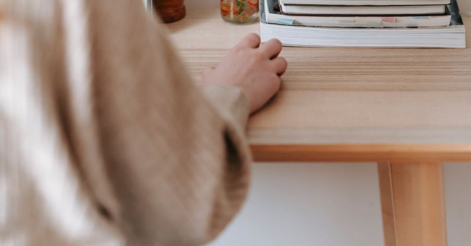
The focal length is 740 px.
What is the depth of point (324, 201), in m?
1.221
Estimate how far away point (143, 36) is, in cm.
59.4
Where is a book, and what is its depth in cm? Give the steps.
Position in the image: (361, 9)
Opposite edges: (281, 9), (444, 10)
Apparent size = √((444 − 281)² + (10 − 9)²) = 163 px
Physical size ≈ 20.5 cm
Distance from the camera = focal length × physical size ÷ apparent size = 740 × 20.5 ÷ 163 = 93.1 cm
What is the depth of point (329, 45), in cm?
92.8
